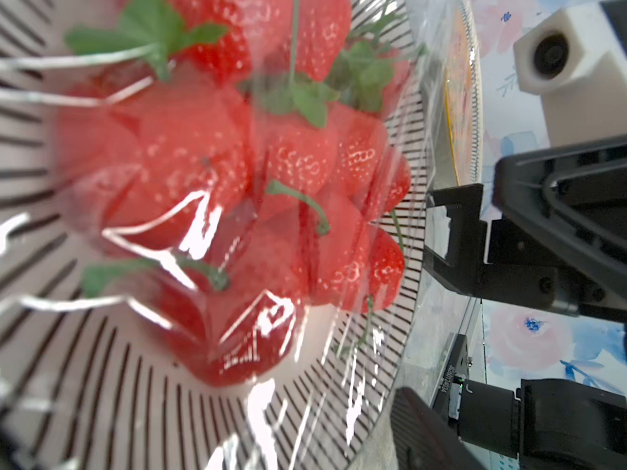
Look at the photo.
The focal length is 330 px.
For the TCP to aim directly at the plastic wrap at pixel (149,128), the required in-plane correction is 28 millimetres to the left and 72 millimetres up.
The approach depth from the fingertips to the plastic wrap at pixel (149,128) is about 6 millimetres.
